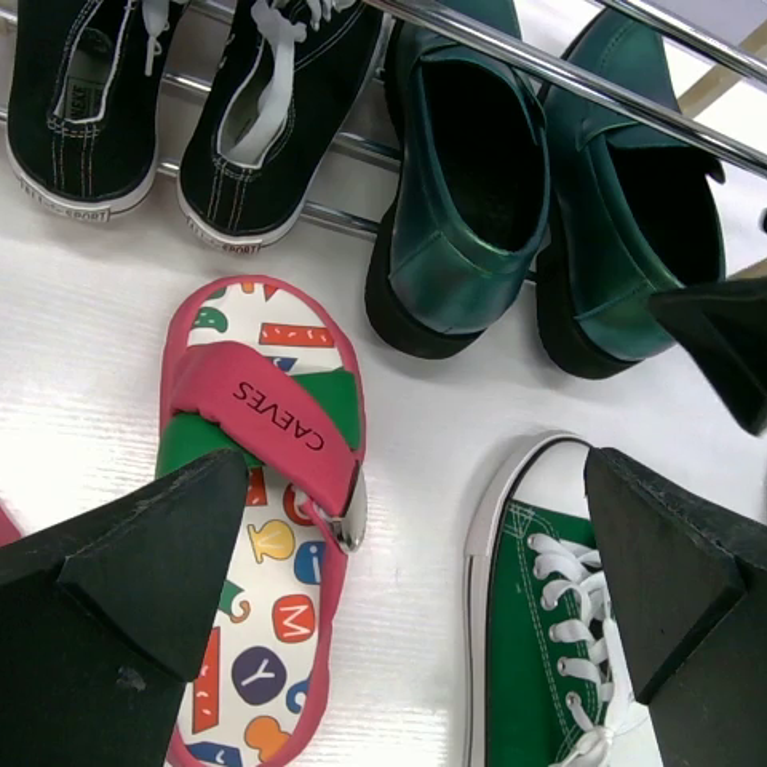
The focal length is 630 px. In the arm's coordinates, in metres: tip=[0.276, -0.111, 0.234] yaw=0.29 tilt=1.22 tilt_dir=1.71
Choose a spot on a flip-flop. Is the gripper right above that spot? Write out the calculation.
Flip-flop: pixel (267, 529)
Spot straight below the gripper: (278, 527)
Offset right in the image ≈ -0.005 m
Offset up in the image ≈ 0.000 m
Image right, in the arm's axes = (cos(yaw), sin(yaw)) = (cos(0.29), sin(0.29)) = (0.958, 0.286)
Image up, in the arm's axes = (-sin(yaw), cos(yaw)) = (-0.286, 0.958)
Move = offset right × image right + offset up × image up = -0.005 × (0.958, 0.286) + 0.000 × (-0.286, 0.958) = (-0.005, -0.001) m
Goal = tip + move = (0.276, -0.111) + (-0.005, -0.001) = (0.271, -0.112) m
Length of the move = √((-0.005)² + (-0.001)²) = 0.005 m
Lined up (within 0.02 m)? 0.005 < 0.02, so yes
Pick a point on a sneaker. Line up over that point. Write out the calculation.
Sneaker: pixel (539, 641)
Spot straight below the gripper: (278, 527)
Offset right in the image ≈ 0.145 m
Offset up in the image ≈ -0.058 m
Image right, in the arm's axes = (cos(yaw), sin(yaw)) = (cos(0.29), sin(0.29)) = (0.958, 0.286)
Image up, in the arm's axes = (-sin(yaw), cos(yaw)) = (-0.286, 0.958)
Move = offset right × image right + offset up × image up = 0.145 × (0.958, 0.286) + (-0.058) × (-0.286, 0.958) = (0.155, -0.014) m
Goal = tip + move = (0.276, -0.111) + (0.155, -0.014) = (0.431, -0.125) m
Length of the move = √(0.155² + (-0.014)²) = 0.156 m
Lined up before the move (within 0.02 m)? 0.156 ≥ 0.02, so no
